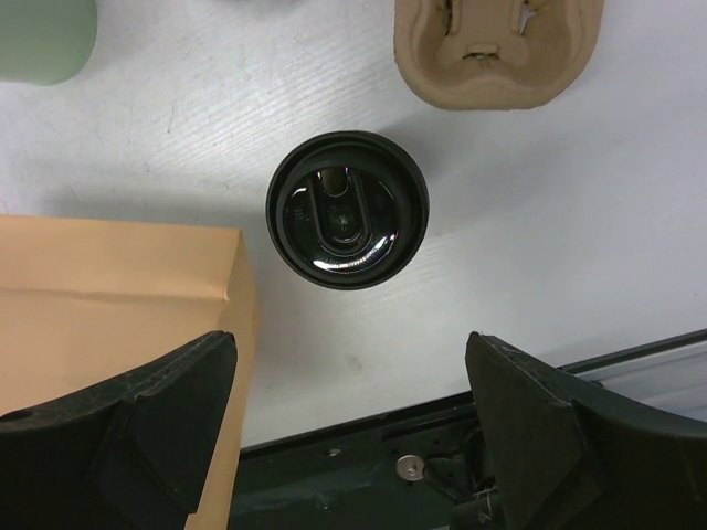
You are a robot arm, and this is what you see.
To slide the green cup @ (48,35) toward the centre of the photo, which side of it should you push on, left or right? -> Left.
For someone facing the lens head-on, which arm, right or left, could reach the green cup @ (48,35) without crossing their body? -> Right.
